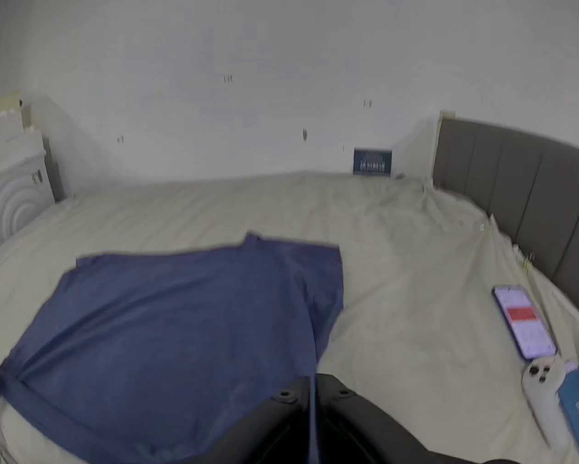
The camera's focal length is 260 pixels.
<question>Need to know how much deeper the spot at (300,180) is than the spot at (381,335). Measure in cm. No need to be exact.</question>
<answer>about 69 centimeters</answer>
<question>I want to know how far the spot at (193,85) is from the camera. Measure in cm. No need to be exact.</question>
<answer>about 105 centimeters</answer>
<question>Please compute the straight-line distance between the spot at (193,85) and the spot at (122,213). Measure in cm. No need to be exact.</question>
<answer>about 66 centimeters</answer>
